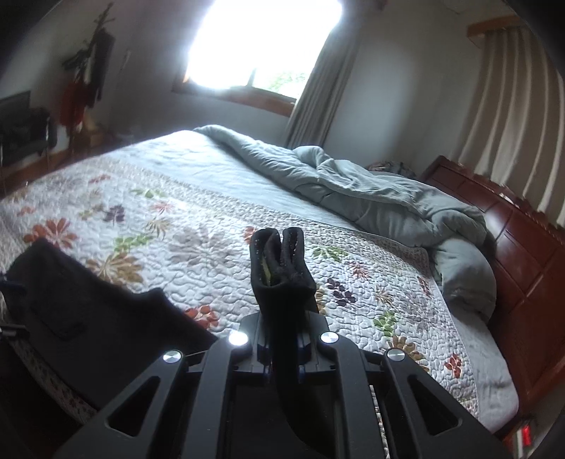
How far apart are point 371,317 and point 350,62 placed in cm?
206.5

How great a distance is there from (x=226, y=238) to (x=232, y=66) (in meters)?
2.14

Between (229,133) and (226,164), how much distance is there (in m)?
0.36

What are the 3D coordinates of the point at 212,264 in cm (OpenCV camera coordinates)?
(-14.6, 4.9, 43.9)

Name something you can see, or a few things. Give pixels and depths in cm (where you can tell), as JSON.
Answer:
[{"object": "pants", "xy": [281, 268]}, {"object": "window", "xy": [254, 42]}, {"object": "wooden headboard", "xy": [530, 254]}, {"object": "pillow", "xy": [466, 275], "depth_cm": 55.9}]

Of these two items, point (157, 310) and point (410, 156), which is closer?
point (157, 310)

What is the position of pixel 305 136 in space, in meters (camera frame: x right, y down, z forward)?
(0.214, -0.943, 1.794)

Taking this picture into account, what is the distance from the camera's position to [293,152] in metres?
1.45

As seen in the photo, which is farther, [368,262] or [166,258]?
[368,262]

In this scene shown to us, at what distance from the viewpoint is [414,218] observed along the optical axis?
2.496 ft

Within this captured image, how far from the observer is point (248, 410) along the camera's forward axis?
0.21 m

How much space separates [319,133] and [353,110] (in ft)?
1.39

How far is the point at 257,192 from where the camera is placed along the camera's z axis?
0.91m

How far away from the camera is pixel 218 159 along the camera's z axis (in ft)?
3.69

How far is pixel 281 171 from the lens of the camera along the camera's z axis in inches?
42.64

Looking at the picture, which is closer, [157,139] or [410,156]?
[157,139]

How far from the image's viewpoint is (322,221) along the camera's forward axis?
83.3 cm

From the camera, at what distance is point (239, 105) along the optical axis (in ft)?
5.94
